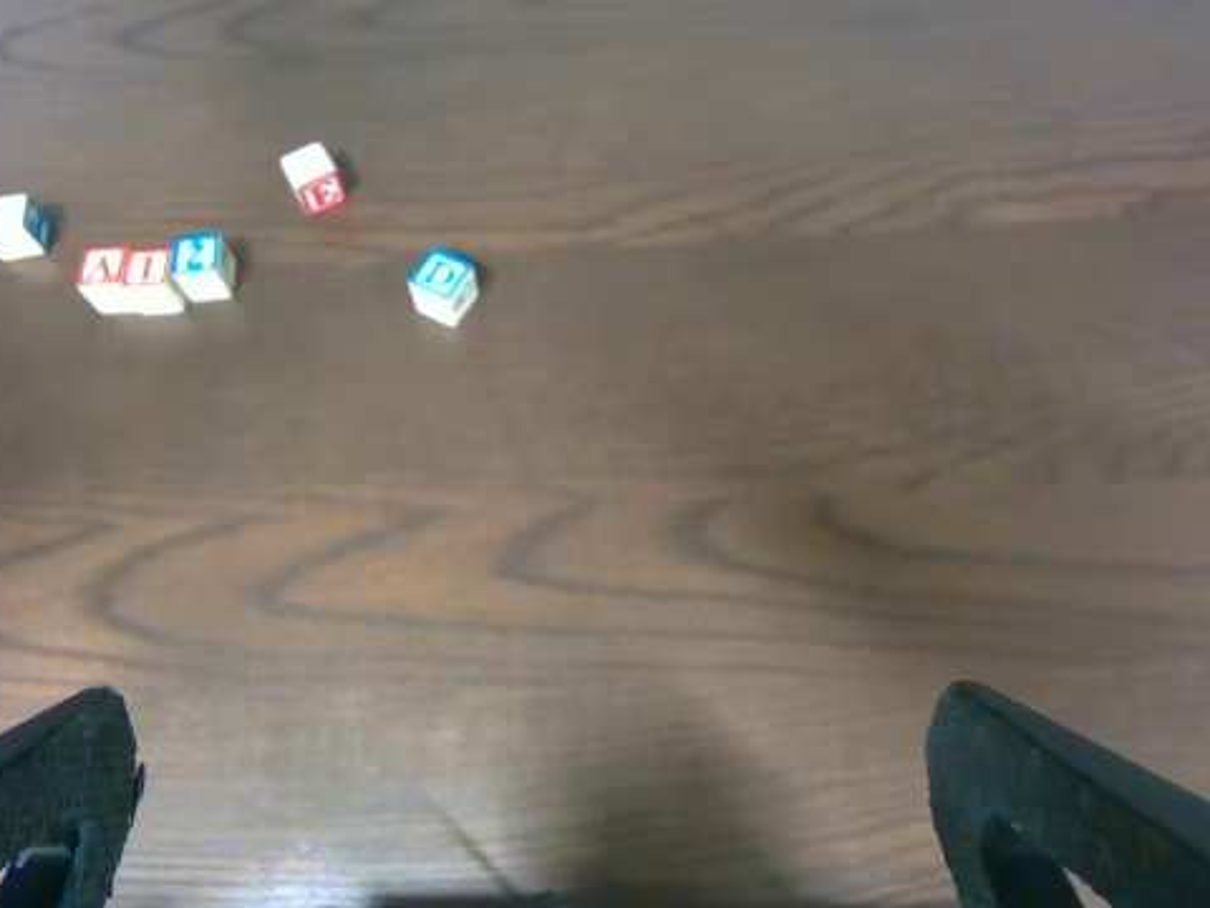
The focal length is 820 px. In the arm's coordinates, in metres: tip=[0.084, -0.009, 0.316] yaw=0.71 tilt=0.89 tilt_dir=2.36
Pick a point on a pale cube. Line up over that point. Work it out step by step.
Pale cube: pixel (444, 288)
Spot straight below the gripper: (580, 830)
Error right in the image ≈ -0.074 m
Error up in the image ≈ 0.292 m
Image right, in the arm's axes = (cos(yaw), sin(yaw)) = (cos(0.71), sin(0.71)) = (0.758, 0.652)
Image up, in the arm's axes = (-sin(yaw), cos(yaw)) = (-0.652, 0.758)
Move = error right × image right + error up × image up = -0.074 × (0.758, 0.652) + 0.292 × (-0.652, 0.758) = (-0.246, 0.173) m
Goal = tip + move = (0.084, -0.009) + (-0.246, 0.173) = (-0.162, 0.164) m
Length of the move = √((-0.246)² + 0.173²) = 0.301 m
Lined up before moving (within 0.02 m)? 0.301 ≥ 0.02, so no
